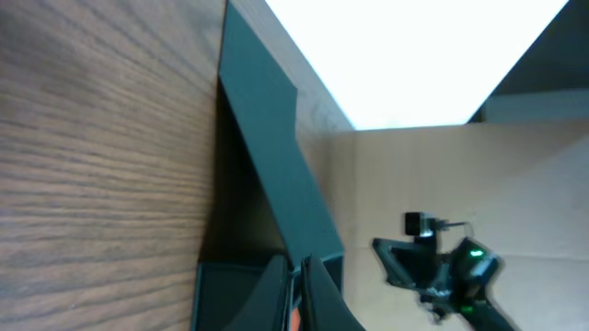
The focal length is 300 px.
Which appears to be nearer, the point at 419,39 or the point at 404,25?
the point at 404,25

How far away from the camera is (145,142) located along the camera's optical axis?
0.19 meters

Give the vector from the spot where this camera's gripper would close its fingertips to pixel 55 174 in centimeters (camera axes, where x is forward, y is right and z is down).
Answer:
(4.5, -11.3, -3.0)

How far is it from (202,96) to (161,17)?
0.208ft

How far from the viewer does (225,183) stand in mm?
277

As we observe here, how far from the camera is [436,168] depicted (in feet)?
3.29

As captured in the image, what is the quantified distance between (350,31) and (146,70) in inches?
13.07

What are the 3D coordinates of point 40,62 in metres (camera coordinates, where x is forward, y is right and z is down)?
(0.135, -0.117, -0.047)

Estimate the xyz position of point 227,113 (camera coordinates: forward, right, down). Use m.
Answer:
(0.283, -0.066, -0.050)

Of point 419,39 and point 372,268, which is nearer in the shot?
point 419,39

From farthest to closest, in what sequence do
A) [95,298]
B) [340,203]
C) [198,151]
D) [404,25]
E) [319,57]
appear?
[340,203]
[319,57]
[404,25]
[198,151]
[95,298]

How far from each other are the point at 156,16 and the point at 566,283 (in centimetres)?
117.1

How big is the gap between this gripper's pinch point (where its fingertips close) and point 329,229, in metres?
0.27

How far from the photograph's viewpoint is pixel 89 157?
15.5 centimetres

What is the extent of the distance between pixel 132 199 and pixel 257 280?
102 mm

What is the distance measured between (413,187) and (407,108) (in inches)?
12.20

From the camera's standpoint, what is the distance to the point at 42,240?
0.440ft

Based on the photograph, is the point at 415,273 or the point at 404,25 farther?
the point at 415,273

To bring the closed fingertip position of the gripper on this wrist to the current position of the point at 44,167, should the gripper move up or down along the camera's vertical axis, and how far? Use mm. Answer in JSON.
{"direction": "up", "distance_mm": 33}

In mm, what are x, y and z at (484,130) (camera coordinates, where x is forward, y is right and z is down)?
(965, 610, -117)

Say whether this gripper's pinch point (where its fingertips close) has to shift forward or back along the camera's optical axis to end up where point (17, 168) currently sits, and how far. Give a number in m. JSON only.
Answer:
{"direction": "forward", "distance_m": 0.031}

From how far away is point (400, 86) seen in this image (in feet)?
2.19

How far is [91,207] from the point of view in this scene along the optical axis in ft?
0.51

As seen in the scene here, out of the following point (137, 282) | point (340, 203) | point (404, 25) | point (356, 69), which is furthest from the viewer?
point (340, 203)

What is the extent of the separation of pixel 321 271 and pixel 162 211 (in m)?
0.16

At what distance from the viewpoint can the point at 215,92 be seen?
264 mm

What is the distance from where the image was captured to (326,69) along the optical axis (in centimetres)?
58.1
